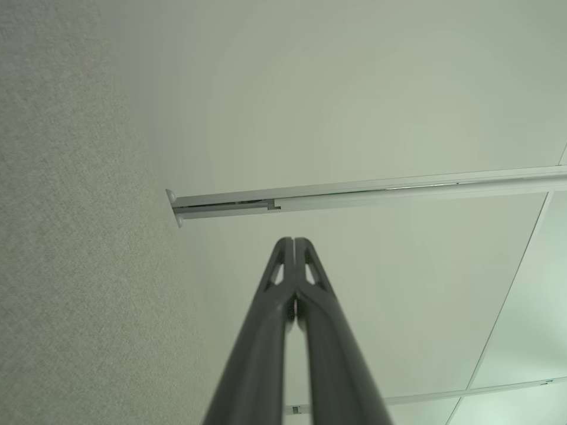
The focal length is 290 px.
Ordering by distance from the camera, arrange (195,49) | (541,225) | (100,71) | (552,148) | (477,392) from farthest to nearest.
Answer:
1. (477,392)
2. (541,225)
3. (552,148)
4. (195,49)
5. (100,71)

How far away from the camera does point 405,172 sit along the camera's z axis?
72.3 centimetres

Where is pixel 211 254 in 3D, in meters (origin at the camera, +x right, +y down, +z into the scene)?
(-0.204, 0.120, 0.831)

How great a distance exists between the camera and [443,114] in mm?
656

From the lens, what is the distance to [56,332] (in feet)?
0.593

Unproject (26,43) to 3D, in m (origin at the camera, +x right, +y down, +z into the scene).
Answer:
(-0.167, -0.111, 0.194)

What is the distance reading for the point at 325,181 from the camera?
731 millimetres

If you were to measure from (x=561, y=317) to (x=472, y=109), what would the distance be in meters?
0.945

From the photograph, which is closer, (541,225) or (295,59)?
(295,59)

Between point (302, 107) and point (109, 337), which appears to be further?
point (302, 107)

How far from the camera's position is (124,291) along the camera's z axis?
0.258 metres

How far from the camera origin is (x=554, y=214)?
30.98 inches

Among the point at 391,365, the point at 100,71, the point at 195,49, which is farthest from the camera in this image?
the point at 391,365

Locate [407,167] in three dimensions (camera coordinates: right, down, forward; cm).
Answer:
(31.1, -11.2, 71.7)

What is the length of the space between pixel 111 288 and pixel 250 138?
0.504 meters

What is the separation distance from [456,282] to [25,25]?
3.499ft

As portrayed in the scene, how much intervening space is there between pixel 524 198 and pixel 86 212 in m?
0.986

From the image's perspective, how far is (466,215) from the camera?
78.2 cm

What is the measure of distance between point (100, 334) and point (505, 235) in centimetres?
100.1

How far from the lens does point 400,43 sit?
0.592m

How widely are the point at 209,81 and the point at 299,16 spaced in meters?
0.221

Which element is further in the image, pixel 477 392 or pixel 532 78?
pixel 477 392

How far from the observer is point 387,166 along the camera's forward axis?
714mm
